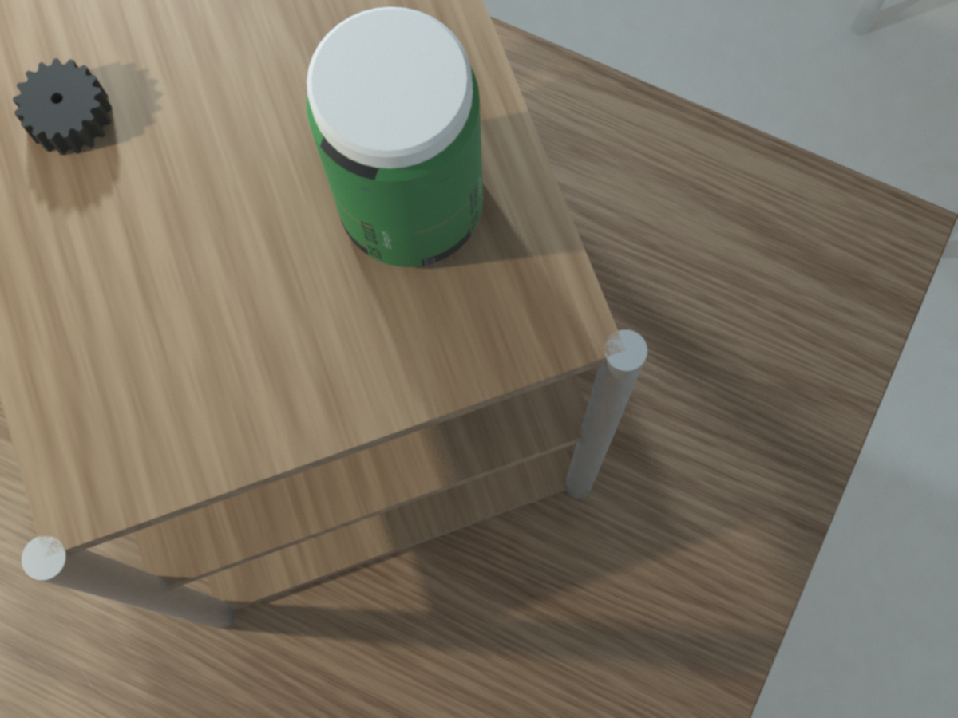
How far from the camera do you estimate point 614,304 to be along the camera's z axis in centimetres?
106.1

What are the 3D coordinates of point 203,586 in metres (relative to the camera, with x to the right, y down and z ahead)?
(-0.214, 0.177, 1.007)

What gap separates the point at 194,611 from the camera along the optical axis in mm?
875

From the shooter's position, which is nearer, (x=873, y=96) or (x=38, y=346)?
(x=38, y=346)

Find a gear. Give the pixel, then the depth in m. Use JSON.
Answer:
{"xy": [62, 106], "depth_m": 0.648}

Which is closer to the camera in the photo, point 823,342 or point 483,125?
point 483,125

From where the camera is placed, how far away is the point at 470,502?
100.7 centimetres

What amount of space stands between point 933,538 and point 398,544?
110.9 cm

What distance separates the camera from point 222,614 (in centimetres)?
95.5

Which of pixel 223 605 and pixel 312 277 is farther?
pixel 223 605

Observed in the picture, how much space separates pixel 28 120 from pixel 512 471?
19.28 inches

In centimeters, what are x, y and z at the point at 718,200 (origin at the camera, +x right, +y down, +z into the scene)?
(20.0, -13.2, 108.3)

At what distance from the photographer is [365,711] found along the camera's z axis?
0.981 meters

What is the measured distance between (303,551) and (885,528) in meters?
1.116

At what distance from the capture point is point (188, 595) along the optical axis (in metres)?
0.852

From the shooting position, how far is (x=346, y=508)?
0.810 m

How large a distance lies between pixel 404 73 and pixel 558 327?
16.5 centimetres

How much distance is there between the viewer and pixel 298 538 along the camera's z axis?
806mm
